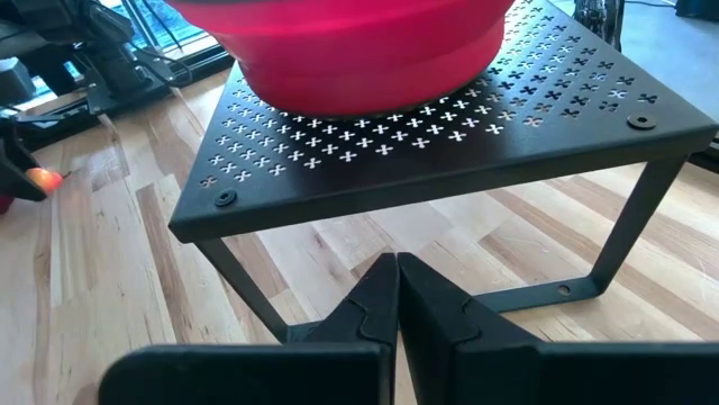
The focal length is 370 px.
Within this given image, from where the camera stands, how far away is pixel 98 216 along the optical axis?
1.258 ft

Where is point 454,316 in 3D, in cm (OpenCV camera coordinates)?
(1.6, 2.1, 6.6)

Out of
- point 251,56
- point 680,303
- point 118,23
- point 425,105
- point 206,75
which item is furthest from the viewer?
point 206,75

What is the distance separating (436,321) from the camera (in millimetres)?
65

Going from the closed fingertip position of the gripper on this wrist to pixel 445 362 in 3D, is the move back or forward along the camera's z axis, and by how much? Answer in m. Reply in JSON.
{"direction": "back", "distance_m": 0.048}

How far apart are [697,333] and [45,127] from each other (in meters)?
0.73

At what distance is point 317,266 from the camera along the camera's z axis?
289mm

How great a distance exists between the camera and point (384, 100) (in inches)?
6.02

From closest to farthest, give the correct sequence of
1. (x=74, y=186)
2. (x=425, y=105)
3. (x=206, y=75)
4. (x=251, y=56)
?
(x=251, y=56) → (x=425, y=105) → (x=74, y=186) → (x=206, y=75)

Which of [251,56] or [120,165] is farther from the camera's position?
[120,165]

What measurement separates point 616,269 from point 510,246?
2.75 inches

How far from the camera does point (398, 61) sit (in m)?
0.14

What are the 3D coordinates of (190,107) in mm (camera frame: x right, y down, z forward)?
(-257, -136, 525)

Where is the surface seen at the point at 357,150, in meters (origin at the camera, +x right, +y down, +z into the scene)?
(-0.004, -0.023, 0.161)

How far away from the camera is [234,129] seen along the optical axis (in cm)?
19.1

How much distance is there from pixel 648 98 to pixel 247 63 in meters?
0.17

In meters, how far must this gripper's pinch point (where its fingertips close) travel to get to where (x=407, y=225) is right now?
0.19

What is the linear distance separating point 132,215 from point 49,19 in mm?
289

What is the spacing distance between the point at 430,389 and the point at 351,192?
8.6 cm

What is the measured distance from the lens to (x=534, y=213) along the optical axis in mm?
288

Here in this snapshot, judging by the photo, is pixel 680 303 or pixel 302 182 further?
pixel 680 303

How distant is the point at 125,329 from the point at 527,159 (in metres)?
0.31

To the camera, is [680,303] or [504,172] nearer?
[504,172]

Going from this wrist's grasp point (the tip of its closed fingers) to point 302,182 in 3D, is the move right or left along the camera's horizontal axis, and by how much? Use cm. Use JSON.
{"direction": "left", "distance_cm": 3.8}

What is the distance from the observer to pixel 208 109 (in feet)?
1.67

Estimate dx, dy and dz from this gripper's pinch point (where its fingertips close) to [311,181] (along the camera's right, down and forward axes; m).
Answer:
(-0.034, -0.027, 0.043)

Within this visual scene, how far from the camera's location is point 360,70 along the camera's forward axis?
139 millimetres
